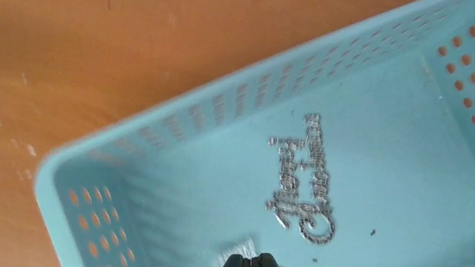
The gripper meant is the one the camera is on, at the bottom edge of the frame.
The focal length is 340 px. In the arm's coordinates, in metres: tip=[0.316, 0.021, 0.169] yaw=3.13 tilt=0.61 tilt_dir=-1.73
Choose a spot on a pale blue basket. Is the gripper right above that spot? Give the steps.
Pale blue basket: at (149, 200)
Going straight down, the gripper lands at: (233, 221)
Offset right in the picture ≈ -0.062 m
Offset up in the picture ≈ 0.016 m
Picture right, in the arm's axes = (cos(yaw), sin(yaw)) = (cos(3.13), sin(3.13)) = (-1.000, 0.012)
Picture up, in the arm's axes = (-sin(yaw), cos(yaw)) = (-0.012, -1.000)
Move = offset right · picture right + offset up · picture up = -0.062 · (-1.000, 0.012) + 0.016 · (-0.012, -1.000) = (0.062, -0.017) m
Goal = tip + move = (0.316, 0.021) + (0.062, -0.017) = (0.378, 0.004) m
Length of the move = √(0.062² + (-0.017)²) = 0.064 m
Lined up (within 0.02 m)? 0.064 ≥ 0.02, so no
